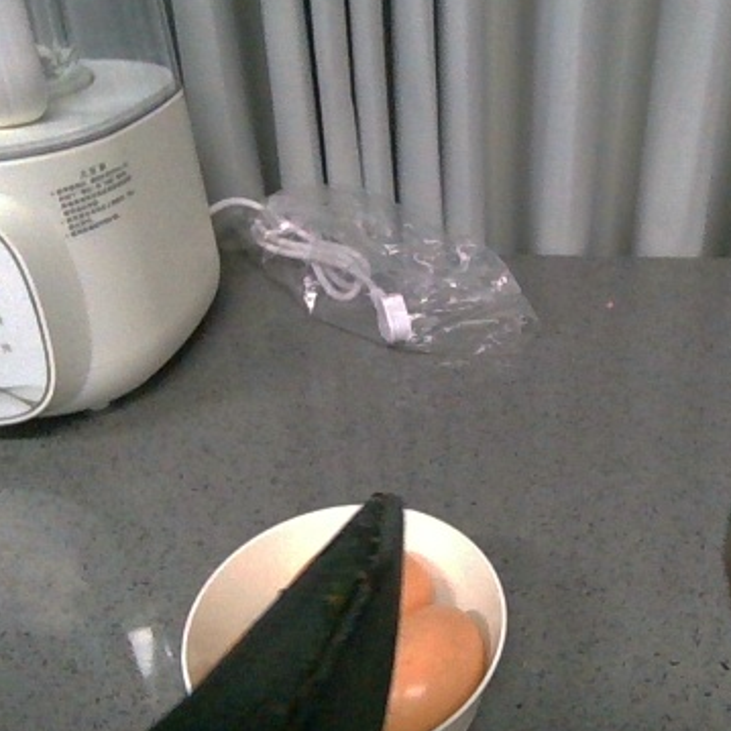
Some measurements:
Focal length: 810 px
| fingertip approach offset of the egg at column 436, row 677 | 11.1 centimetres |
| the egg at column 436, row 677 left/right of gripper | left |
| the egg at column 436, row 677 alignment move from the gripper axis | left by 2.6 centimetres / down by 17.8 centimetres |
